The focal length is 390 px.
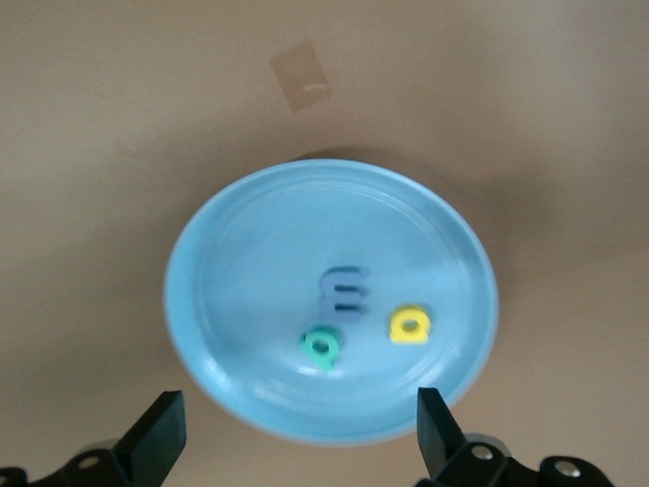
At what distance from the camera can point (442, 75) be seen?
20.3 centimetres

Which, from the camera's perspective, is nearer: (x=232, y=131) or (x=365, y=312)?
(x=232, y=131)

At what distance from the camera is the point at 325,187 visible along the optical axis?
22.1 centimetres

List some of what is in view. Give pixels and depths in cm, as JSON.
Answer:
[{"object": "blue plate", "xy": [255, 255], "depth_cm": 24.3}]

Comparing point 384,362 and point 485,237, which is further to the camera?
point 384,362

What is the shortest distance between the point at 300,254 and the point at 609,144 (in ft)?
0.599

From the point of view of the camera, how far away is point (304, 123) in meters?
0.217

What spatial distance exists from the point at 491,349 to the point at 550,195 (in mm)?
109

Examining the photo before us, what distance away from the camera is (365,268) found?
0.797ft

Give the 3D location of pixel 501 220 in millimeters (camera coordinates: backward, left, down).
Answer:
(-231, -103, -16)

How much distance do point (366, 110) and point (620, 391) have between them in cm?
26.1

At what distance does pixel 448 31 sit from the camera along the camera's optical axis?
0.196 metres

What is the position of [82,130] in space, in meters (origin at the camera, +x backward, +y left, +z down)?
(-0.226, 0.142, -0.068)

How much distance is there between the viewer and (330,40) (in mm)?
200

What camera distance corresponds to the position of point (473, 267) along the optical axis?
0.743ft

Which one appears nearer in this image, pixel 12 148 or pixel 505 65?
pixel 505 65

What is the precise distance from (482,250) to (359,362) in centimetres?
11.5

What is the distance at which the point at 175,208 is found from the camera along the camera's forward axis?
0.241m
